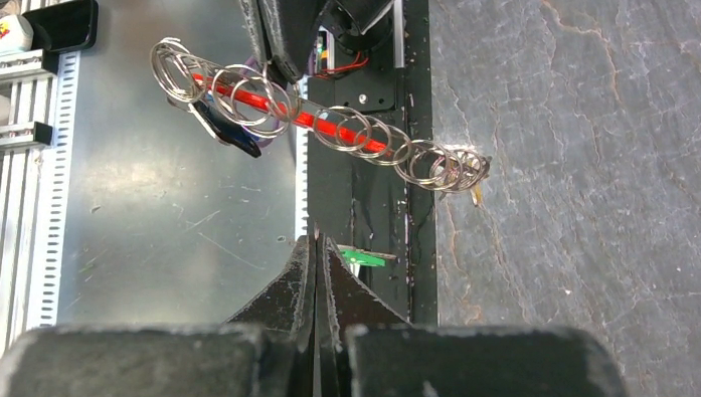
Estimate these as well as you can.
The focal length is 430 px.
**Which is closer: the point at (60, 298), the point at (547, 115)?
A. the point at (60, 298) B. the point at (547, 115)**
B

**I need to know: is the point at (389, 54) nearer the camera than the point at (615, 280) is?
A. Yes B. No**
B

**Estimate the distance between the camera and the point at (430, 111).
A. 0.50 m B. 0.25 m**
A

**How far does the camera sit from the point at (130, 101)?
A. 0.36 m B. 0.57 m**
B

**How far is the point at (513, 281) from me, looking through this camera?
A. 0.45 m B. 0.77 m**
A

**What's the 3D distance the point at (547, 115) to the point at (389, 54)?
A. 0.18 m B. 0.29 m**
A

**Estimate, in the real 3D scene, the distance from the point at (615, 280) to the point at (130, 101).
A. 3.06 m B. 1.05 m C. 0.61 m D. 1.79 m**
C

